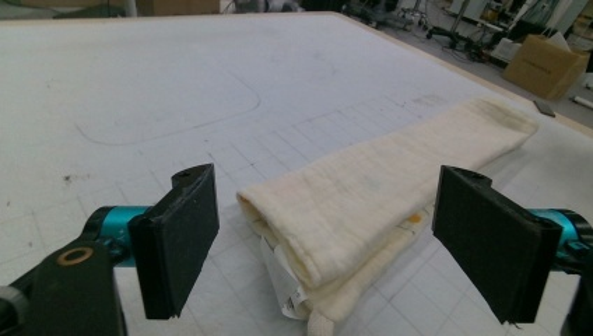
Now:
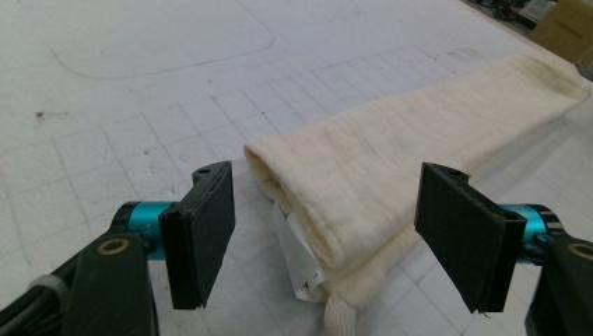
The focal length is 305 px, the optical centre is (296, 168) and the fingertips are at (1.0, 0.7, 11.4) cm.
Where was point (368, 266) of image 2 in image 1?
[344, 287]
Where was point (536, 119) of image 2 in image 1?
[487, 153]
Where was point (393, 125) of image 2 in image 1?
[363, 167]
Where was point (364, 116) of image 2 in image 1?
[337, 161]
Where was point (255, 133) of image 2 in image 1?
[246, 182]
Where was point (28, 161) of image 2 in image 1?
[59, 217]
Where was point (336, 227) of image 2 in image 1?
[313, 253]
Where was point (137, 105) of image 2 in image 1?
[146, 165]
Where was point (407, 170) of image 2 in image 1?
[374, 203]
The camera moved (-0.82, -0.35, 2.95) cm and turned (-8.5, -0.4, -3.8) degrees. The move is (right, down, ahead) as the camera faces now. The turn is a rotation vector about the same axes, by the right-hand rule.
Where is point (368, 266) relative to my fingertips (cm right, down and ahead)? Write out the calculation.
Same point in image 1: (344, 287)
Lens distortion: small
Without the rotation = (344, 287) rotated by (8.5, 0.4, 3.8) degrees = (338, 240)
Disparity in x = 338 - 368 = -30 px
Pixels from centre = 338 - 296 = 42 px
Depth = (focal length * move right - pixels from centre * move ahead) / disparity = (305 * (-0.82) - 42 * 2.95) / (-30) = (-250.1 - 123.9) / (-30) = -374 / (-30) = 12.5 cm
Right of the camera = (x - centre x) * depth / focal length = (368 - 296) * 12.5 / 305 = 3.0 cm
Down from the camera = (y - centre y) * depth / focal length = (266 - 168) * 12.5 / 305 = 4.0 cm
Offset = (right, down, depth) - fingertips = (3.0, 4.0, 12.5) - (1.0, 0.7, 11.4) = (2.0, 3.3, 1.1) cm
Between the fingers? no
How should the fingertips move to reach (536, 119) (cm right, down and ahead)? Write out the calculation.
Same point in image 1: (487, 153)
Lens distortion: small
Without the rotation = (487, 153) rotated by (8.5, 0.4, 3.8) degrees = (495, 120)
Disparity in x = 495 - 536 = -41 px
Pixels from centre = 495 - 296 = 199 px
Depth = (focal length * move right - pixels from centre * move ahead) / disparity = (305 * (-0.82) - 199 * 2.95) / (-41) = (-250.1 - 587.05) / (-41) = -837.15 / (-41) = 20.4 cm
Right of the camera = (x - centre x) * depth / focal length = (536 - 296) * 20.4 / 305 = 16.1 cm
Down from the camera = (y - centre y) * depth / focal length = (119 - 168) * 20.4 / 305 = -3.3 cm
Offset = (right, down, depth) - fingertips = (16.1, -3.3, 20.4) - (1.0, 0.7, 11.4) = (15.1, -4.0, 9.0) cm
Between the fingers? no
